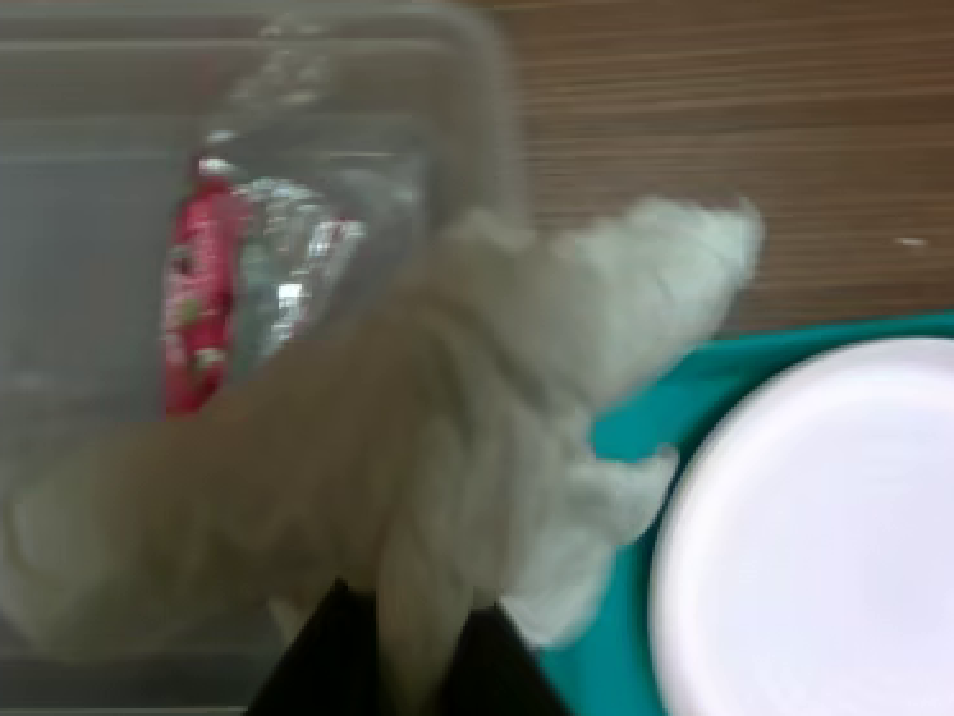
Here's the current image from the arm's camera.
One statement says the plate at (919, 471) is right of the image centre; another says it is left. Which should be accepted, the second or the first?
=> the first
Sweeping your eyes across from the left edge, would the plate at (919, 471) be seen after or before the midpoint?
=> after
